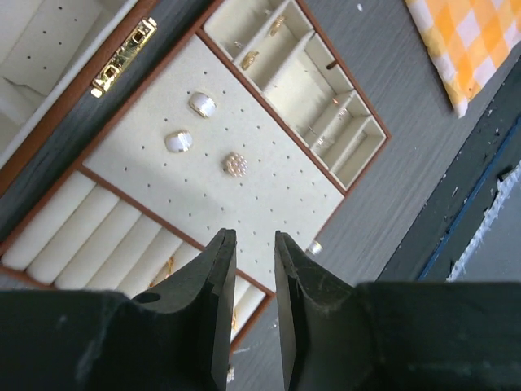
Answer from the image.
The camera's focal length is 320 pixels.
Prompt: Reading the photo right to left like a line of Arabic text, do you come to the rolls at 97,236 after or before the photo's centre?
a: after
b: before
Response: a

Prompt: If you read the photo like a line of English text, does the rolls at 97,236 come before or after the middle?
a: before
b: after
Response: a

